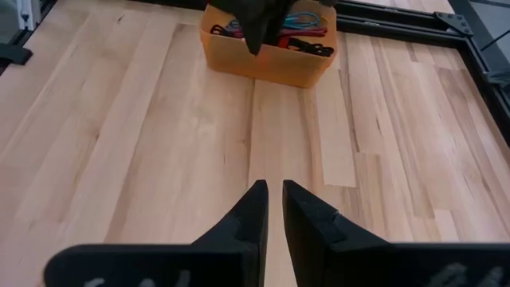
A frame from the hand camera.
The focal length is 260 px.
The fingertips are 182 mm off the tabletop.
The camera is 283 mm above the tabletop.
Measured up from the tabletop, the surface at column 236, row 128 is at 0 mm.
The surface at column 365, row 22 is 16 mm above the tabletop.
